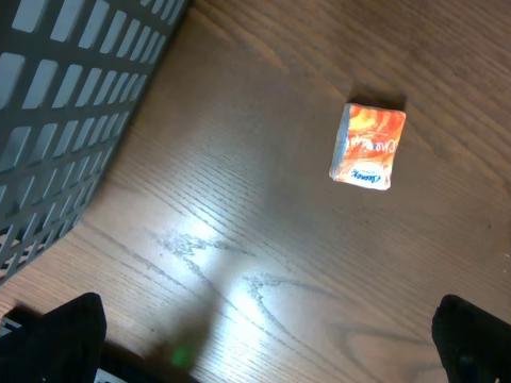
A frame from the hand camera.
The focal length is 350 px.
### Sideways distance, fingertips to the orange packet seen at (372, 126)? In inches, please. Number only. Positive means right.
3.8

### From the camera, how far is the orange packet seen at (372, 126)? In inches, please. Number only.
12.4

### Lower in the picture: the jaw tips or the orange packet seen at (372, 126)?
the jaw tips

